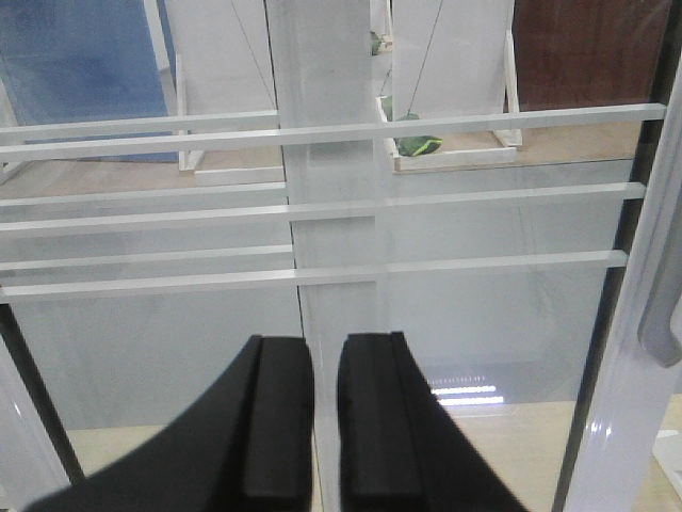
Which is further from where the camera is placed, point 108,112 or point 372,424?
point 108,112

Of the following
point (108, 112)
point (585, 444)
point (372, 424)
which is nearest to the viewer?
point (372, 424)

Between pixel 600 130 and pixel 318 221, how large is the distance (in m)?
0.25

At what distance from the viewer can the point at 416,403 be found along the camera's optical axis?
3.48 inches

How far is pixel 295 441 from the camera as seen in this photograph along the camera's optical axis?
82 millimetres

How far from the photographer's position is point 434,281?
521 mm

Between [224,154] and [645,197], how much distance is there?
362mm

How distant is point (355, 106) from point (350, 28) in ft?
0.20

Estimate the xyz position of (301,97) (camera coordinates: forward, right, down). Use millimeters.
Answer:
(441, -26, -114)

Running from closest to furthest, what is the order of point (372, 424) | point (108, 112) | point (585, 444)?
1. point (372, 424)
2. point (108, 112)
3. point (585, 444)

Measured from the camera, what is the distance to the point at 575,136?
1.493 feet

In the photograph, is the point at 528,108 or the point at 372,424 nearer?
the point at 372,424

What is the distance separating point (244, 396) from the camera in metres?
0.09

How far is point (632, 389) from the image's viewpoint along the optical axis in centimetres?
59.5

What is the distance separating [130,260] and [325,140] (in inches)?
9.20

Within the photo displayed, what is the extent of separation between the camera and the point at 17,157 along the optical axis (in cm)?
46.9

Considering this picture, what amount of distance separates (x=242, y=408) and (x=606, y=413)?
2.163 ft

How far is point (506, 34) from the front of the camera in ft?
1.33

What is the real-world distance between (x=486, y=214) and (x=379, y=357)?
1.348 ft

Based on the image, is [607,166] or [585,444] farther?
[585,444]

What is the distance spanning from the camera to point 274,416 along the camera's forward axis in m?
0.09

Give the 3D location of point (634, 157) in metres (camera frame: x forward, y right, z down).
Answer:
(0.427, 0.240, -0.062)

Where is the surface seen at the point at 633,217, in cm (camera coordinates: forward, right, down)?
(45.2, 25.3, -1.5)
